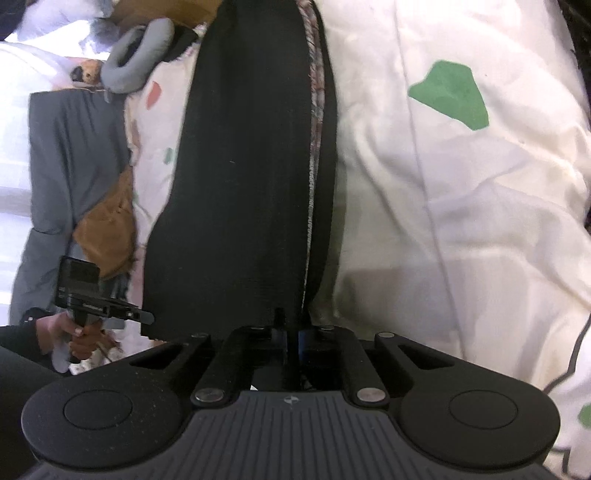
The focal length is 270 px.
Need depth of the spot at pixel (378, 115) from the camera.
About 6.5 inches
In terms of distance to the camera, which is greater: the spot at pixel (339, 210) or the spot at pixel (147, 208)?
The spot at pixel (147, 208)
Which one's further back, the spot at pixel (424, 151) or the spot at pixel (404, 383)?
The spot at pixel (424, 151)
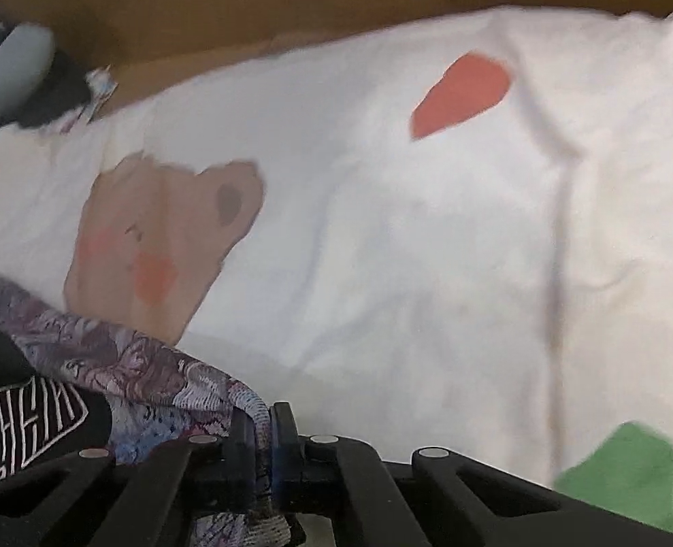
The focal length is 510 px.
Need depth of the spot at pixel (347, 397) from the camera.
About 8.5 inches
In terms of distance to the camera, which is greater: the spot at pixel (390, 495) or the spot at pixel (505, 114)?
The spot at pixel (505, 114)
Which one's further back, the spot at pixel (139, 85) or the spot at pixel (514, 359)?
The spot at pixel (139, 85)
